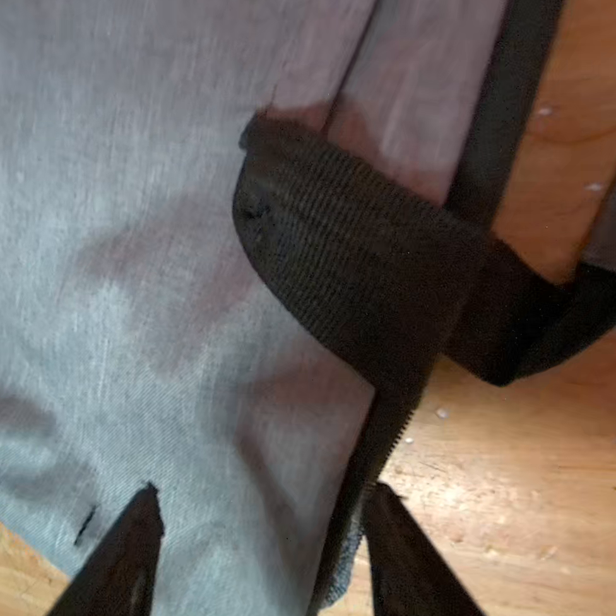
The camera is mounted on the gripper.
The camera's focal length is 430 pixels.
Give the two-axis move, ignoring depth, that centers the gripper on the grey cloth near (33, 161). No need to be exact. Spell it out.
Left by three inches, then up by two inches
Along the gripper's pointing direction, how far is the fingertip plane from the grey cloth near (33, 161)? No need to be exact. Spell it out.
Three inches
